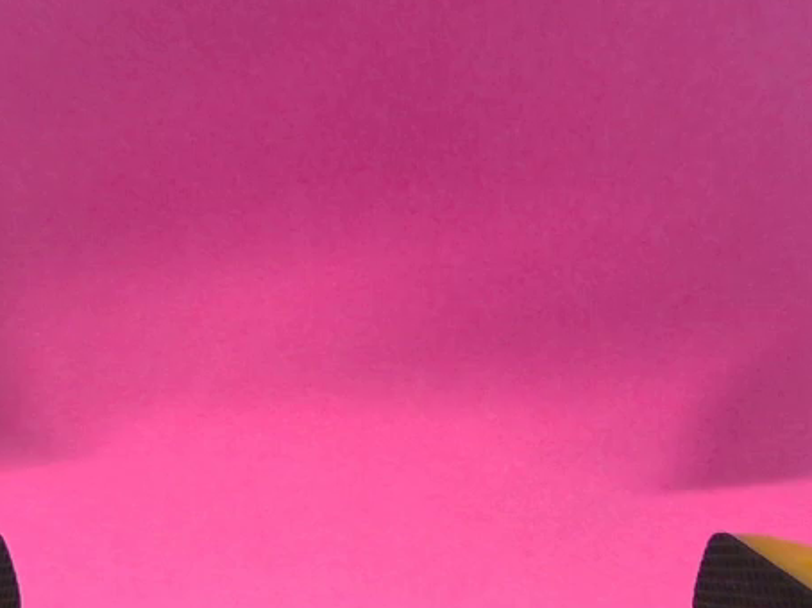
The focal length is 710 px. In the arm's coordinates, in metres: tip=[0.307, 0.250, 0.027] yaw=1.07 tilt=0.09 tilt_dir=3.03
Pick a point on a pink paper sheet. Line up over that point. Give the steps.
Pink paper sheet: at (331, 272)
Going straight down, the gripper lands at: (359, 496)
Error right in the image ≈ -0.003 m
Error up in the image ≈ 0.037 m
Image right, in the arm's axes = (cos(yaw), sin(yaw)) = (cos(1.07), sin(1.07)) = (0.480, 0.877)
Image up, in the arm's axes = (-sin(yaw), cos(yaw)) = (-0.877, 0.480)
Move = error right × image right + error up × image up = -0.003 × (0.480, 0.877) + 0.037 × (-0.877, 0.480) = (-0.034, 0.015) m
New position = tip + move = (0.307, 0.250) + (-0.034, 0.015) = (0.273, 0.265) m
Distance to move = √((-0.034)² + 0.015²) = 0.037 m
Lined up before moving (within 0.02 m)? 0.037 ≥ 0.02, so no
